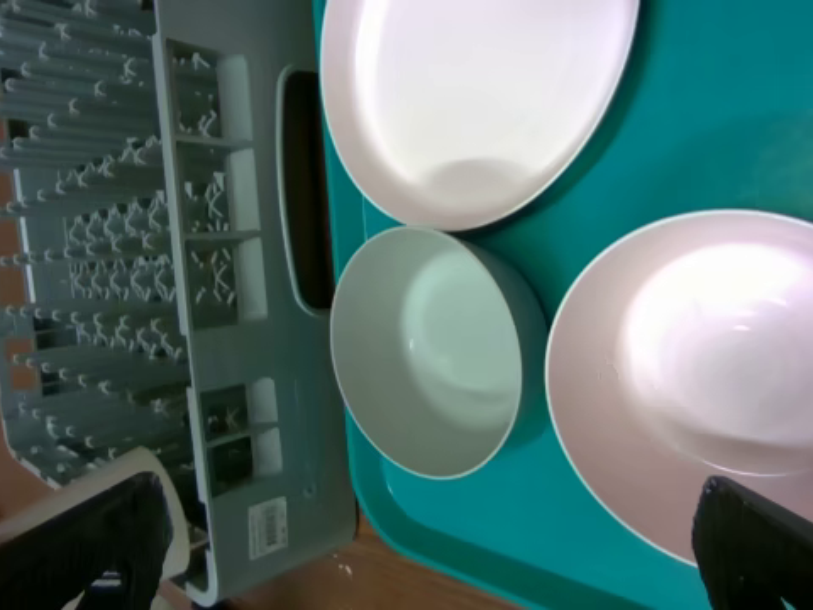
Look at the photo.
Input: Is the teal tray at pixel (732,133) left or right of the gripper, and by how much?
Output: 113 millimetres to the right
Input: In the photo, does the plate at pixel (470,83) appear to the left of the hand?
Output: No
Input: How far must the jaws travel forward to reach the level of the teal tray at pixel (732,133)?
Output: 141 millimetres
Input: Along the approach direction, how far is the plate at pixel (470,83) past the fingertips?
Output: 222 millimetres
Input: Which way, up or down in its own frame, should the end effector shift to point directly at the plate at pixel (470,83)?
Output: Up
